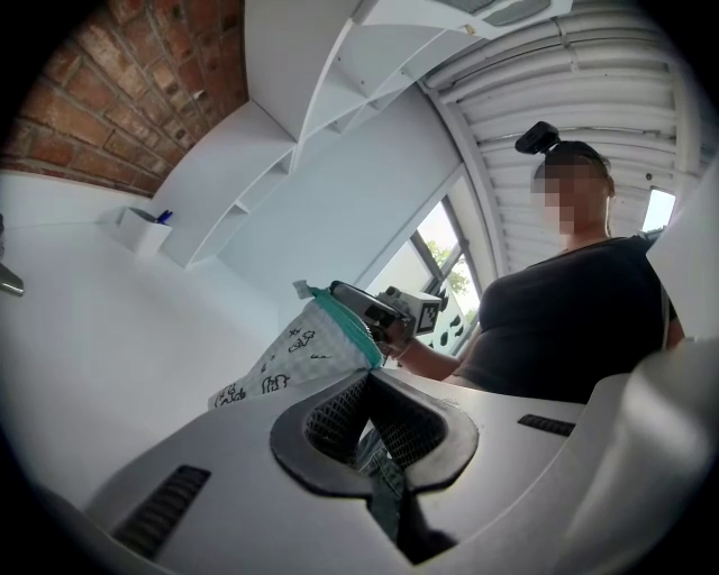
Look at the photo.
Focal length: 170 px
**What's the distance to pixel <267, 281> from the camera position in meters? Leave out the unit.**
0.845

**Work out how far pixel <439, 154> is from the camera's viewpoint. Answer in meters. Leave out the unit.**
1.203

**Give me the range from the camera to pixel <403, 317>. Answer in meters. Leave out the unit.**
0.259

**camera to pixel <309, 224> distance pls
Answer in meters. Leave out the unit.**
0.869

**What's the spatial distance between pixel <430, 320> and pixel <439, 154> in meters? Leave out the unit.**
1.638

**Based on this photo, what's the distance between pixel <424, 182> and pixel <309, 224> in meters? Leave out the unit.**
0.990

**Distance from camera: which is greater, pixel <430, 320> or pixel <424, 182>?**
pixel <424, 182>

